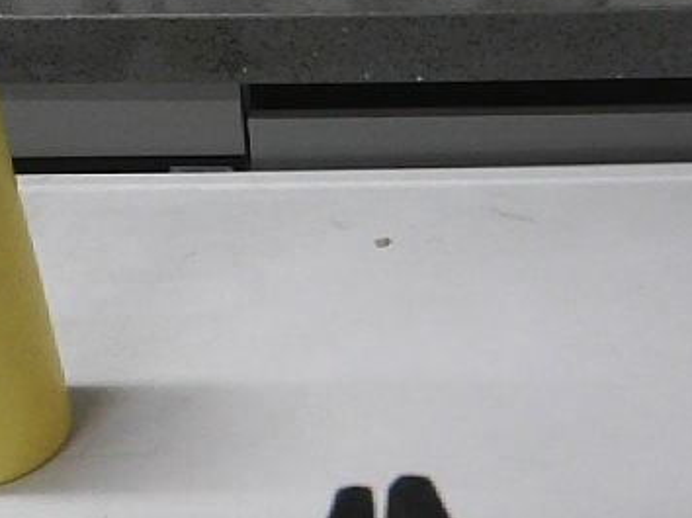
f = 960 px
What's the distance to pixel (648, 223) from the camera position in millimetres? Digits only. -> 512
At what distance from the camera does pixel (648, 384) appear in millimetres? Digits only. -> 392
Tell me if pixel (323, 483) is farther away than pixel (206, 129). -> No.
